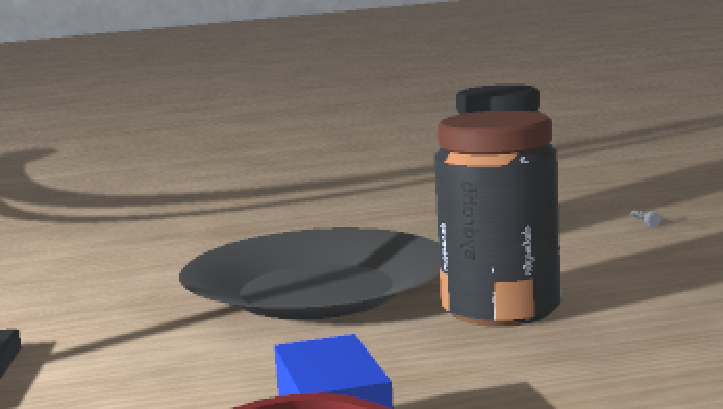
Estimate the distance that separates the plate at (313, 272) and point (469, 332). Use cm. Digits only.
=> 15.5
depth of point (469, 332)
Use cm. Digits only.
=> 65.8
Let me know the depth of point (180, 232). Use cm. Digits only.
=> 92.2
